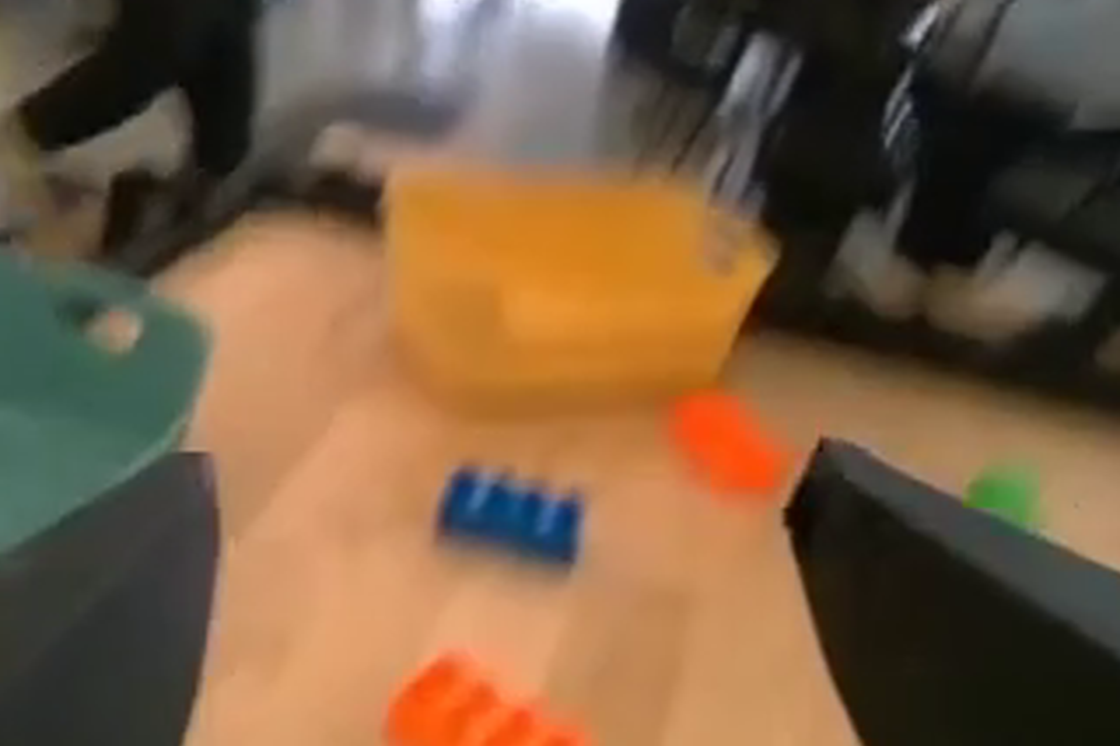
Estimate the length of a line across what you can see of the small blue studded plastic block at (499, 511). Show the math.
Actual size ~ 6.1 cm
Endpoints: (442, 496), (577, 532)
Apparent size = sqrt((577 - 442)**2 + (532 - 496)**2) = 140 px
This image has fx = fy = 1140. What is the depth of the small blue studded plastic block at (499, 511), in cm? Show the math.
Depth = focal length * actual size / apparent size = 1140 * 6.1 / 140 = 49.7 cm
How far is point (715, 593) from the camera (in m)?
0.495
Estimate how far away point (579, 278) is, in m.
0.733
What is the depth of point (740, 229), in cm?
67.5
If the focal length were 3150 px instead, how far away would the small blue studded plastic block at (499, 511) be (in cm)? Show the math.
Depth = focal length * actual size / apparent size = 3150 * 6.1 / 140 = 137.2 cm
